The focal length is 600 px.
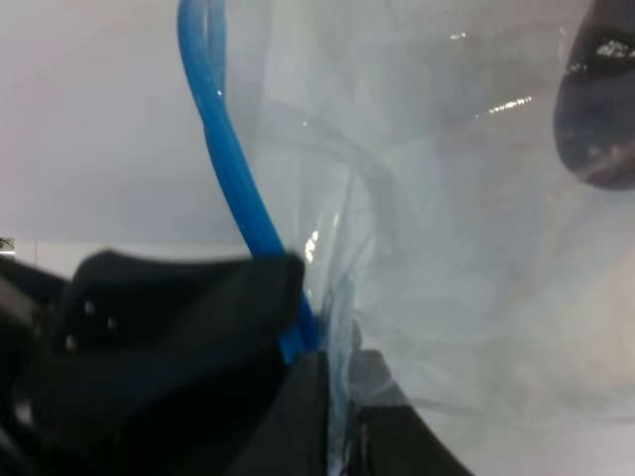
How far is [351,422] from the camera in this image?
100mm

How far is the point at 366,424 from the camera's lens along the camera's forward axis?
0.294 feet

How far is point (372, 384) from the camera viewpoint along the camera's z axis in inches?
3.98

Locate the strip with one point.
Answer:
(226, 148)

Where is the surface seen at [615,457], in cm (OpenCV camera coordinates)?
(12.9, 9.6, 26.6)

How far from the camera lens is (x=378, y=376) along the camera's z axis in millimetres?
106

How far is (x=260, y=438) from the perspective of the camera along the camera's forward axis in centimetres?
8.4

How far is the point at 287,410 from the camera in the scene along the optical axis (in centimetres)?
9.1

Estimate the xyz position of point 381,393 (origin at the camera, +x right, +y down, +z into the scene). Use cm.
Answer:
(1.0, 2.5, 9.9)

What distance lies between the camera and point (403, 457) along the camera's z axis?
3.19 inches

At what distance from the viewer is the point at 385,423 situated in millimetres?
89
